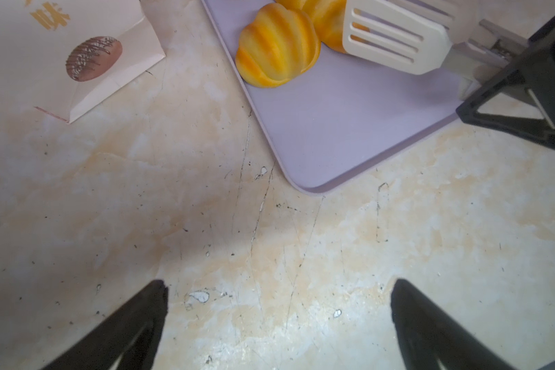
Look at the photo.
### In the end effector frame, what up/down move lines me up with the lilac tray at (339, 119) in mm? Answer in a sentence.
Go 14 millimeters up.

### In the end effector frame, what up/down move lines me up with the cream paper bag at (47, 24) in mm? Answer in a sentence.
Go 94 millimeters up.

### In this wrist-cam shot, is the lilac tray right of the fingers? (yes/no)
yes

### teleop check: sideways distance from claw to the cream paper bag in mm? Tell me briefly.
Probably 144 millimeters left.

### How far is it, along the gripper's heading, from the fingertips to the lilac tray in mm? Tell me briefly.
About 181 millimeters.

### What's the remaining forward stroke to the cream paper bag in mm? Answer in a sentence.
The cream paper bag is 108 millimeters ahead.

